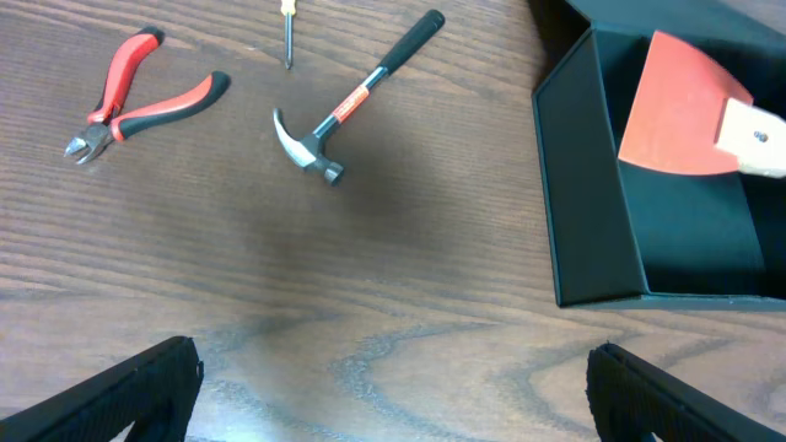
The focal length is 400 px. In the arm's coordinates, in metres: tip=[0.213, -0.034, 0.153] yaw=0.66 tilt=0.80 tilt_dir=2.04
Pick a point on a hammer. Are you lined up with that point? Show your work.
Hammer: pixel (303, 151)
Where the gripper would land, going straight down: (341, 358)
Offset right in the picture ≈ -0.034 m
Offset up in the picture ≈ 0.134 m
Picture right, in the arm's axes = (cos(yaw), sin(yaw)) = (cos(0.66), sin(0.66)) = (0.790, 0.613)
Picture up, in the arm's axes = (-sin(yaw), cos(yaw)) = (-0.613, 0.790)
Move = offset right × picture right + offset up × picture up = -0.034 × (0.790, 0.613) + 0.134 × (-0.613, 0.790) = (-0.109, 0.085) m
New position = tip + move = (0.213, -0.034) + (-0.109, 0.085) = (0.104, 0.051) m
Length of the move = √((-0.109)² + 0.085²) = 0.138 m
Lined up (within 0.02 m)? 0.138 ≥ 0.02, so no
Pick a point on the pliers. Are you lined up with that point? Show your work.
Pliers: pixel (111, 128)
Where the gripper would land, going straight down: (341, 358)
Offset right in the picture ≈ -0.156 m
Offset up in the picture ≈ 0.138 m
Picture right, in the arm's axes = (cos(yaw), sin(yaw)) = (cos(0.66), sin(0.66)) = (0.790, 0.613)
Picture up, in the arm's axes = (-sin(yaw), cos(yaw)) = (-0.613, 0.790)
Move = offset right × picture right + offset up × picture up = -0.156 × (0.790, 0.613) + 0.138 × (-0.613, 0.790) = (-0.208, 0.013) m
New position = tip + move = (0.213, -0.034) + (-0.208, 0.013) = (0.005, -0.021) m
Length of the move = √((-0.208)² + 0.013²) = 0.208 m
Lined up (within 0.02 m)? 0.208 ≥ 0.02, so no
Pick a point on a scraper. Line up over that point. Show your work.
Scraper: pixel (700, 133)
Where the gripper would land, going straight down: (341, 358)
Offset right in the picture ≈ 0.199 m
Offset up in the picture ≈ 0.131 m
Picture right, in the arm's axes = (cos(yaw), sin(yaw)) = (cos(0.66), sin(0.66)) = (0.790, 0.613)
Picture up, in the arm's axes = (-sin(yaw), cos(yaw)) = (-0.613, 0.790)
Move = offset right × picture right + offset up × picture up = 0.199 × (0.790, 0.613) + 0.131 × (-0.613, 0.790) = (0.077, 0.225) m
New position = tip + move = (0.213, -0.034) + (0.077, 0.225) = (0.290, 0.191) m
Length of the move = √(0.077² + 0.225²) = 0.238 m
Lined up before the move (within 0.02 m)? 0.238 ≥ 0.02, so no
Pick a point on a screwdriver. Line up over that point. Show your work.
Screwdriver: pixel (287, 34)
Where the gripper would land, going straight down: (341, 358)
Offset right in the picture ≈ -0.056 m
Offset up in the picture ≈ 0.237 m
Picture right, in the arm's axes = (cos(yaw), sin(yaw)) = (cos(0.66), sin(0.66)) = (0.790, 0.613)
Picture up, in the arm's axes = (-sin(yaw), cos(yaw)) = (-0.613, 0.790)
Move = offset right × picture right + offset up × picture up = -0.056 × (0.790, 0.613) + 0.237 × (-0.613, 0.790) = (-0.190, 0.153) m
New position = tip + move = (0.213, -0.034) + (-0.190, 0.153) = (0.023, 0.119) m
Length of the move = √((-0.190)² + 0.153²) = 0.244 m
Lined up before the move (within 0.02 m)? 0.244 ≥ 0.02, so no
